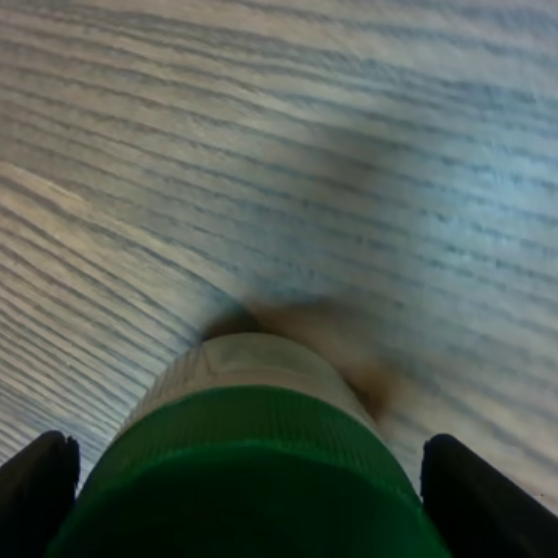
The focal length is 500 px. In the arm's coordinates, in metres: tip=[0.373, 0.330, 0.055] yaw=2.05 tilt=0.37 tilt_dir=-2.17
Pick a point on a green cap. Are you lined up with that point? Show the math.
Green cap: pixel (254, 464)
Where the gripper would land: (262, 461)
Error right in the image: about 0.002 m
Error up in the image: about 0.008 m
Image right, in the arm's axes = (cos(yaw), sin(yaw)) = (cos(2.05), sin(2.05)) = (-0.461, 0.887)
Image up, in the arm's axes = (-sin(yaw), cos(yaw)) = (-0.887, -0.461)
Move = error right * image right + error up * image up = 0.002 * (-0.461, 0.887) + 0.008 * (-0.887, -0.461) = (-0.008, -0.002) m
Target = tip + move = (0.373, 0.330) + (-0.008, -0.002) = (0.365, 0.328) m
Distance to move = sqrt((-0.008)^2 + (-0.002)^2) = 0.008 m
Lined up (within 0.02 m)? 0.008 < 0.02, so yes
